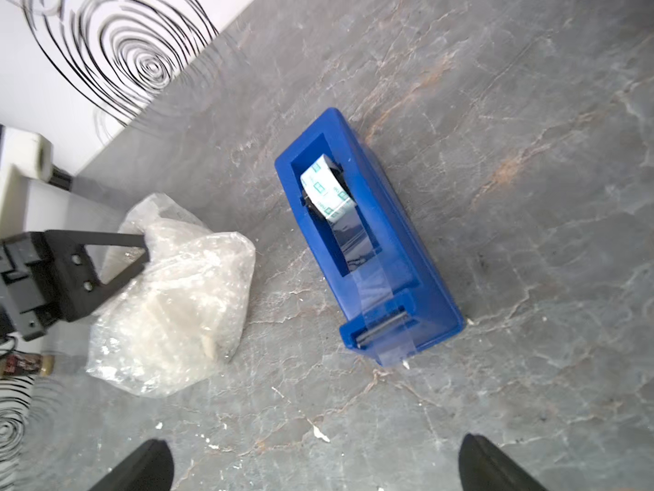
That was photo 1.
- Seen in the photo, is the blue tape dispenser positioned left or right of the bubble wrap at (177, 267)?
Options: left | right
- right
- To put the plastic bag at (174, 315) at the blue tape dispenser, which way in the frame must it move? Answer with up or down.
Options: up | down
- up
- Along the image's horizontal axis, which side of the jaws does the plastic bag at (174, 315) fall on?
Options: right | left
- left
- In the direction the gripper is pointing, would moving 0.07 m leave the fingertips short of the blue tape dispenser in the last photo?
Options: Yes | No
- Yes
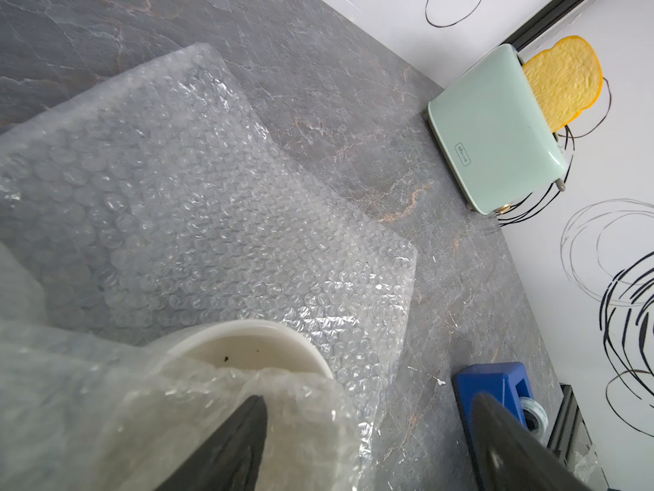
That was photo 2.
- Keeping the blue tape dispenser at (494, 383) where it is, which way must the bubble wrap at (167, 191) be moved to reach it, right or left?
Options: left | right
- right
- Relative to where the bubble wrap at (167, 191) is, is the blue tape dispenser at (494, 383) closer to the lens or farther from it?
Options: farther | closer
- farther
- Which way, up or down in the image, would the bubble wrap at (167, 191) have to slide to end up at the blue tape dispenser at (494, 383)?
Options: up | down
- down
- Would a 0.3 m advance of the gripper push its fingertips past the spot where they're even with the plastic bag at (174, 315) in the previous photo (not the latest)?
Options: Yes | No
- Yes
